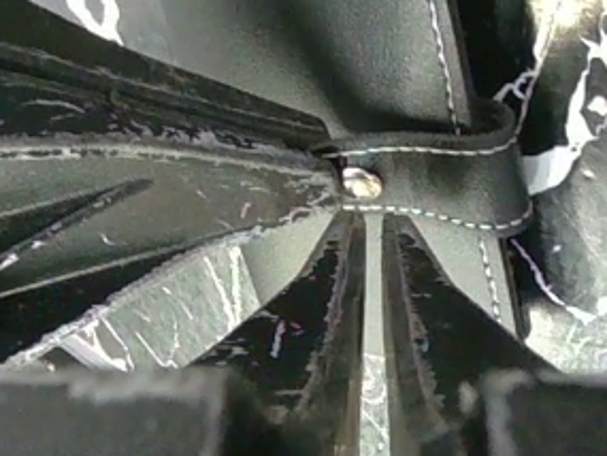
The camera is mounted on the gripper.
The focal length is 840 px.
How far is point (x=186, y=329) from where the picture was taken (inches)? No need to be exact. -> 11 inches
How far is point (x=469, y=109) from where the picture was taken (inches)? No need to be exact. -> 6 inches
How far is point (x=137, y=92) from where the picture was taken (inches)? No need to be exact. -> 5 inches
